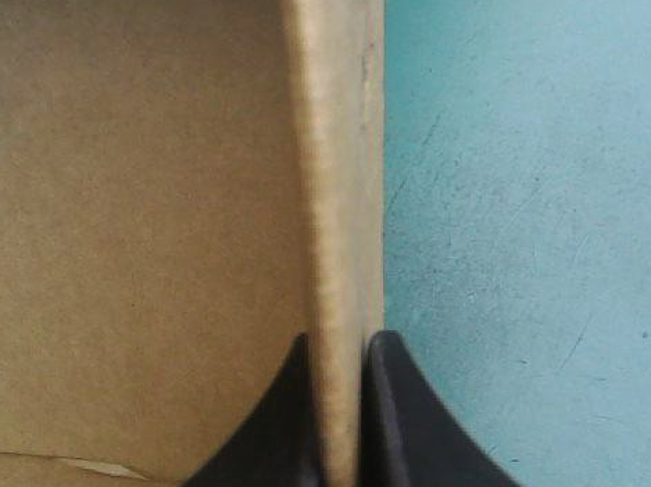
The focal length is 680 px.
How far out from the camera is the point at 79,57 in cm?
17.0

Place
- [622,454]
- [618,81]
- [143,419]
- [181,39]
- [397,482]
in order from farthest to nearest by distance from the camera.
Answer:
1. [618,81]
2. [622,454]
3. [143,419]
4. [181,39]
5. [397,482]

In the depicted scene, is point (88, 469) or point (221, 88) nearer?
point (221, 88)

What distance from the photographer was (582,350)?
41.5cm

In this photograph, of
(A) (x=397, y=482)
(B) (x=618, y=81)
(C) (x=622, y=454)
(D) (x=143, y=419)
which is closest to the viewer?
(A) (x=397, y=482)

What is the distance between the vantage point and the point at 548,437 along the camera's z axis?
1.322 feet

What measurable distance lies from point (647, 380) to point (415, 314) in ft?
0.455

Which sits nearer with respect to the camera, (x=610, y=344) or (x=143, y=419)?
(x=143, y=419)

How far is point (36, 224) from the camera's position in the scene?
7.21 inches

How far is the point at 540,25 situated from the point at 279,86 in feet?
1.249

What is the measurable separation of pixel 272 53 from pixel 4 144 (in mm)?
73

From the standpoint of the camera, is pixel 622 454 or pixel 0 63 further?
pixel 622 454

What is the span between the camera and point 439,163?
46.7 cm

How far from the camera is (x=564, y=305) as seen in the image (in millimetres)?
424

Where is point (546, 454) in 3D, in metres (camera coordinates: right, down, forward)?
(0.126, 0.120, 0.400)

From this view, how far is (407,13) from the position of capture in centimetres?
50.8

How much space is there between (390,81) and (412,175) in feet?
0.251

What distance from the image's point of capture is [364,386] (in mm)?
107

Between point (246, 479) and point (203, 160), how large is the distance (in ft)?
0.364

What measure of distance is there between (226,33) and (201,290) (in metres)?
0.067

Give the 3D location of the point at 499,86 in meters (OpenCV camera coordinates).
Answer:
(0.123, -0.111, 0.478)

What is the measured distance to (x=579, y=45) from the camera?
47.9cm

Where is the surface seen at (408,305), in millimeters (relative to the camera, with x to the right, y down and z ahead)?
(53, 40, 439)
